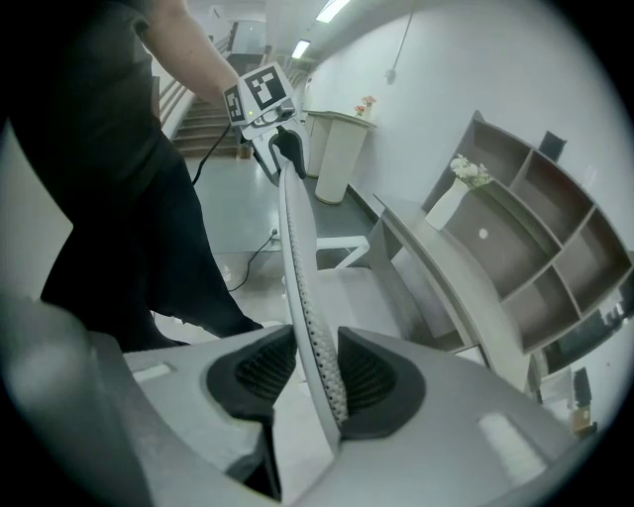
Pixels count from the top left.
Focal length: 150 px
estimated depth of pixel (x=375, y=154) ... 48.3in
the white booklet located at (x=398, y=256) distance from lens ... not in this picture
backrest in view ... 1
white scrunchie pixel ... white scrunchie not found
